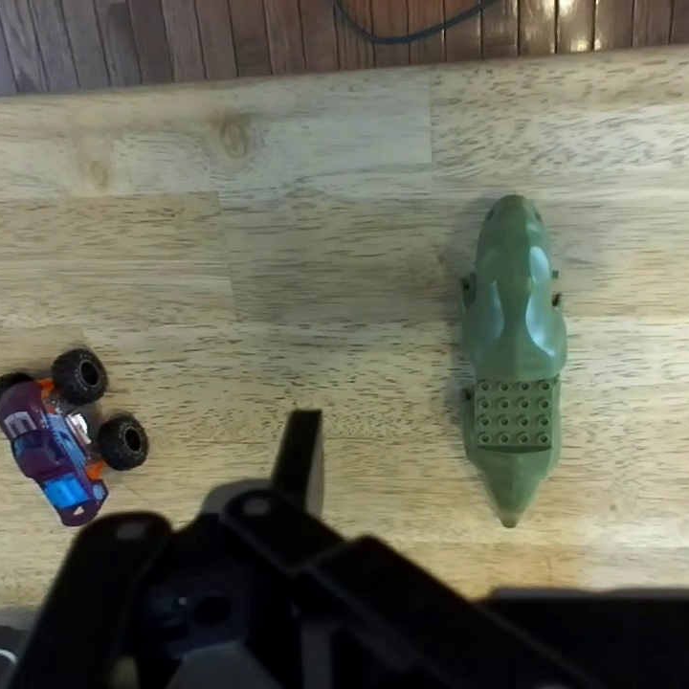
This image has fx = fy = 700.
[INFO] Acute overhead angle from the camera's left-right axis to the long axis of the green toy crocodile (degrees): 86°
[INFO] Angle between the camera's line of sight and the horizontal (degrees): 66°
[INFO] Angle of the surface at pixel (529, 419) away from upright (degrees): 87°
